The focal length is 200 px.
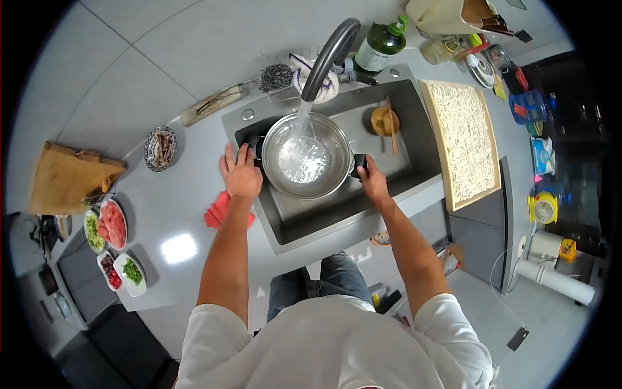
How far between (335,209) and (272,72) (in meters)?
0.53

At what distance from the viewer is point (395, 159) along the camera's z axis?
761mm

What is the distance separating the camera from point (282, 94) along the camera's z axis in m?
0.53

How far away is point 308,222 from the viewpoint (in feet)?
2.46

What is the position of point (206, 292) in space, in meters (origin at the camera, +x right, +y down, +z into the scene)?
(-0.164, 0.153, 0.259)

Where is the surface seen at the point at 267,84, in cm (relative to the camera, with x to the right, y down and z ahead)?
(-9.3, -24.5, 38.1)

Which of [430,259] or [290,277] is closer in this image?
[430,259]

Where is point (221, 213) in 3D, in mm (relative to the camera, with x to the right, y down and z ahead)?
(-247, 47, 516)

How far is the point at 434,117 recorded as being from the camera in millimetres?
544

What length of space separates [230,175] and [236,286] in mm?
310

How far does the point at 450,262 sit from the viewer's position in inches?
48.88

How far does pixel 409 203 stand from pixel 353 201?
218 millimetres

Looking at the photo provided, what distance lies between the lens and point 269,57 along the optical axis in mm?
398

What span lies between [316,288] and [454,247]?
1.40 m

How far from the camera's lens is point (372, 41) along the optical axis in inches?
14.65

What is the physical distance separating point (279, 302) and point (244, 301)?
1.111 ft

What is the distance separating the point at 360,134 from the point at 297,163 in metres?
0.29

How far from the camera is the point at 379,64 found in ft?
1.47

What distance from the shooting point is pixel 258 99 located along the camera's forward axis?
1.723 ft
